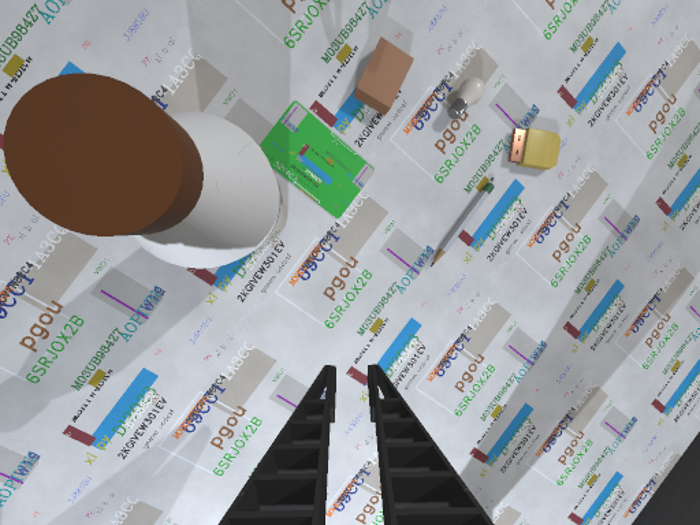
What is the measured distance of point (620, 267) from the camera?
310mm

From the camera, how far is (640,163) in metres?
0.299

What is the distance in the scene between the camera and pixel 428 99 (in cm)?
25.3

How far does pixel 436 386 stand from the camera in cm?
28.8

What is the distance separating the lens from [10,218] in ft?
0.692

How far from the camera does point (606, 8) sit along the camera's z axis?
272 millimetres

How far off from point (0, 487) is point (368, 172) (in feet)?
1.271

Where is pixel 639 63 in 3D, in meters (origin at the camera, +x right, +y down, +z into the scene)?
(0.282, -0.194, 0.285)

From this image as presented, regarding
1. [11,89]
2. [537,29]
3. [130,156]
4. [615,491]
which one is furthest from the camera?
[615,491]

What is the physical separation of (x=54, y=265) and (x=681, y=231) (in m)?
0.592

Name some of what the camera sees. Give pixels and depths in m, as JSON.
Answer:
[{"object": "bulb", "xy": [466, 96], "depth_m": 0.241}, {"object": "block", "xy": [383, 77], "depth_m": 0.229}, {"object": "plug", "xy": [533, 148], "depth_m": 0.265}, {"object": "pencil", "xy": [464, 222], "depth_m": 0.265}, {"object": "bottle", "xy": [142, 171], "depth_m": 0.057}, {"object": "card", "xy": [316, 160], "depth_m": 0.242}]

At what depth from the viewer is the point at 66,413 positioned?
0.233 m

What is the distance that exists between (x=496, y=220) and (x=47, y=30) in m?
0.377

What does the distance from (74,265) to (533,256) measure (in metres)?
0.397

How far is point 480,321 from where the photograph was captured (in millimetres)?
288

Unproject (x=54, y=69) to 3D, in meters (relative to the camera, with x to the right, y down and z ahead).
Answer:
(-0.208, -0.136, 0.205)

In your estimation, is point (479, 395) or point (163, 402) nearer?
point (163, 402)

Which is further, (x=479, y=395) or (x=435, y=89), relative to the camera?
(x=479, y=395)
